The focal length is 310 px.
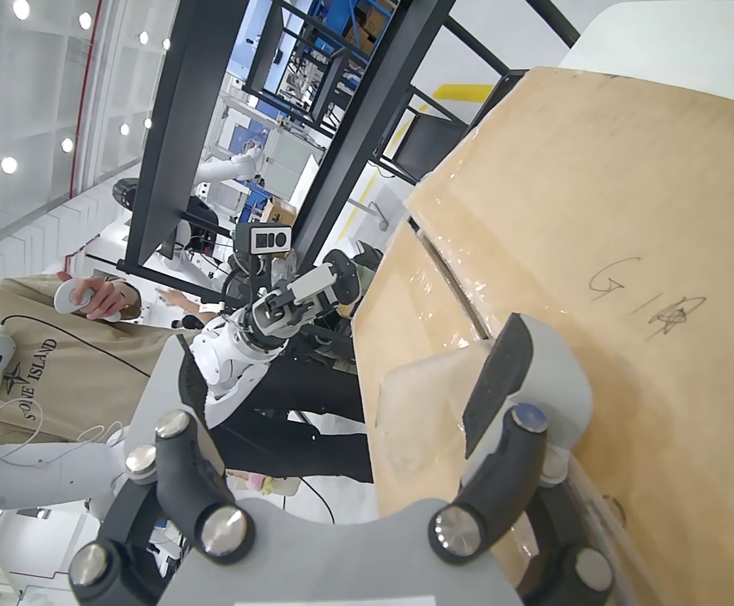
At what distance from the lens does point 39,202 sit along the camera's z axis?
379.8 centimetres

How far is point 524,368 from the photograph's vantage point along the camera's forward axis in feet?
0.26

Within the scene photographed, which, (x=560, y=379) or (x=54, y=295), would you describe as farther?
(x=54, y=295)

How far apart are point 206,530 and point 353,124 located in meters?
0.80

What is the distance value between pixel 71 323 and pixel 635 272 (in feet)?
3.14

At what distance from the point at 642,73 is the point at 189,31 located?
1.931ft

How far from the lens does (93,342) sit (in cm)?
67.7

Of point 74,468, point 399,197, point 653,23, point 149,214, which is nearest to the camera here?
point 653,23

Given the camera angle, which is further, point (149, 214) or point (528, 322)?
point (149, 214)

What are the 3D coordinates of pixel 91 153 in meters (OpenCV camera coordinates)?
(-3.742, -2.017, 3.929)

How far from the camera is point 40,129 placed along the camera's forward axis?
11.377ft

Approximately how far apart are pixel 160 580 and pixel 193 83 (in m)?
0.69

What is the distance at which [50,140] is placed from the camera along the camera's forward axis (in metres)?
3.66

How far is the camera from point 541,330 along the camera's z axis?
8.9 cm

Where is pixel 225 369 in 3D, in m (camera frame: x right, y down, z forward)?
(-0.189, 0.090, 0.408)

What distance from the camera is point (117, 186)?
49.78 inches

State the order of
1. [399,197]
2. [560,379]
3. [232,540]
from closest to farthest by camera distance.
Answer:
[232,540] < [560,379] < [399,197]

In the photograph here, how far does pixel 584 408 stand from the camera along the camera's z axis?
0.08 metres

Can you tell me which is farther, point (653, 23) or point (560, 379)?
point (653, 23)

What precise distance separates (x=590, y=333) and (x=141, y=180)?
662 millimetres

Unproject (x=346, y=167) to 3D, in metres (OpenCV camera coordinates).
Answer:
(-0.042, -0.254, 0.594)

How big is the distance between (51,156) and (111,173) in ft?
2.31

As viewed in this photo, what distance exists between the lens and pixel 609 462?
0.316ft
